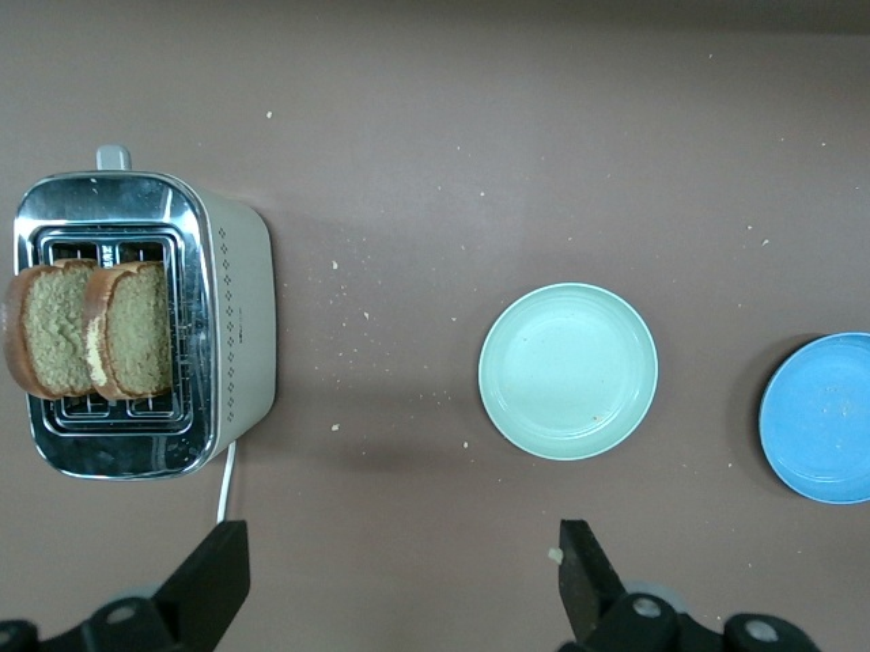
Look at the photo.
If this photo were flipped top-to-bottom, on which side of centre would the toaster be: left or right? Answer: left
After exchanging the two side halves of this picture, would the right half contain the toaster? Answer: yes
